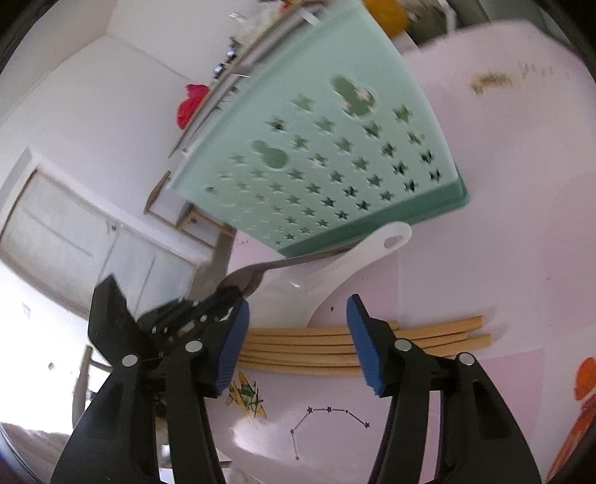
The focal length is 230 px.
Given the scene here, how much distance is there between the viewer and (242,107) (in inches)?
4.29

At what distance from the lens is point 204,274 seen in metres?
1.80

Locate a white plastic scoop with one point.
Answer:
(358, 257)

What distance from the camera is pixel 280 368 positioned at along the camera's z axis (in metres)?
0.17

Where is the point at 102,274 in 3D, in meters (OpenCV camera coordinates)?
(-1.609, 0.235, 1.392)

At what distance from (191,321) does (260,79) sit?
0.24m

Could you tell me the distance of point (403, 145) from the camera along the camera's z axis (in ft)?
0.38

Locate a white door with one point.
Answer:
(67, 231)

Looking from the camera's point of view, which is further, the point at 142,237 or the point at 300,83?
the point at 142,237

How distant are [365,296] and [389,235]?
0.161 ft

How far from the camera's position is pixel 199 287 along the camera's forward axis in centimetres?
176.9

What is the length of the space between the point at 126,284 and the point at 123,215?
1.936ft

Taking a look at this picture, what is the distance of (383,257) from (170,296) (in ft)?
6.79

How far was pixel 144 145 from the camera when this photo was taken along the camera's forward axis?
5.006 ft

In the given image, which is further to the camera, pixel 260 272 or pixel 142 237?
pixel 142 237

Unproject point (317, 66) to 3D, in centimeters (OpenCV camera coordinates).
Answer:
(1.1, -8.8, 8.7)

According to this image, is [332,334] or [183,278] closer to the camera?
[332,334]

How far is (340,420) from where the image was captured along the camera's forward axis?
0.384ft

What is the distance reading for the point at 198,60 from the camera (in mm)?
1640
